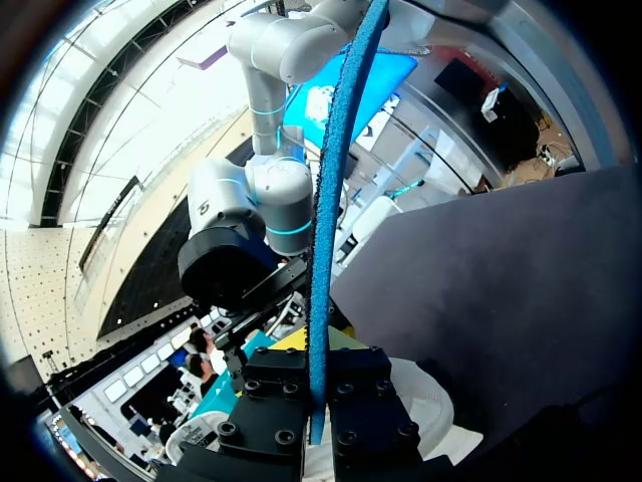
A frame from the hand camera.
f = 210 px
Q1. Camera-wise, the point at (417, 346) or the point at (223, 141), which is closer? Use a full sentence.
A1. When the point at (417, 346) and the point at (223, 141) are compared by distance to the camera, the closer is the point at (417, 346).

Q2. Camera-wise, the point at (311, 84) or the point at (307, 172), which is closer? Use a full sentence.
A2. When the point at (311, 84) and the point at (307, 172) are compared by distance to the camera, the closer is the point at (307, 172).

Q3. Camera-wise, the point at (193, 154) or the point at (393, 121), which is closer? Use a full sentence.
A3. When the point at (193, 154) and the point at (393, 121) are compared by distance to the camera, the closer is the point at (393, 121).

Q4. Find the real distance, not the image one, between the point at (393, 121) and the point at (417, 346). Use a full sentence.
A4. Taking depth into account, the point at (393, 121) and the point at (417, 346) are 12.5 feet apart.

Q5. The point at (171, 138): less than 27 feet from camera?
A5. yes

